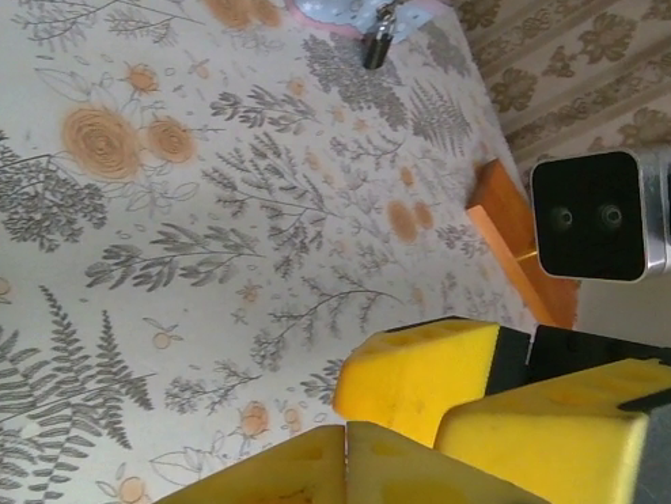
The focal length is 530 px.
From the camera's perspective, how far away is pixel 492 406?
0.358ft

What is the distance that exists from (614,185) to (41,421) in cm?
22.3

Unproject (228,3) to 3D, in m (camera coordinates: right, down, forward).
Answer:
(-0.077, -0.180, 0.383)

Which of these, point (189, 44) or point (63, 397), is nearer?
point (63, 397)

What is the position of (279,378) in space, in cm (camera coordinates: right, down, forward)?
(-3.2, 7.2, 30.0)

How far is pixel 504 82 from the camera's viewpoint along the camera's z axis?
0.795 meters

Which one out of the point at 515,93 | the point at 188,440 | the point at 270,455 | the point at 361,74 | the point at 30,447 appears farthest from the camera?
the point at 515,93

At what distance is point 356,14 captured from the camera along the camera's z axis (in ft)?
1.527

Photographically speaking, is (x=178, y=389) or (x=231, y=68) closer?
(x=178, y=389)

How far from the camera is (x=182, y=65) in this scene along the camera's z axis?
1.074 ft

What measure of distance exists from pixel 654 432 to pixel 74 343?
21.2 centimetres

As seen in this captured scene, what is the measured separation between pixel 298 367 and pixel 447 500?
24.8 centimetres

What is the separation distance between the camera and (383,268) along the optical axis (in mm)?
414

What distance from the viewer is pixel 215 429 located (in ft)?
0.849

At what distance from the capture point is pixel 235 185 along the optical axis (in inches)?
12.84

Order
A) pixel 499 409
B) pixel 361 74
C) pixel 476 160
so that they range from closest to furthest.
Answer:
pixel 499 409 < pixel 361 74 < pixel 476 160

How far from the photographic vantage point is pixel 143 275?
0.259 m

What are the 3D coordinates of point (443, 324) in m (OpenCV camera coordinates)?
(0.037, 0.025, 0.182)

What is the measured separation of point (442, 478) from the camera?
7.1cm

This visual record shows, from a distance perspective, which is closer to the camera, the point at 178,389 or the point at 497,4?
the point at 178,389

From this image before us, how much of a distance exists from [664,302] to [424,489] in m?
0.141

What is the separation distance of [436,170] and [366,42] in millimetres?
143

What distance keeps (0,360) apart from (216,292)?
10.9 cm
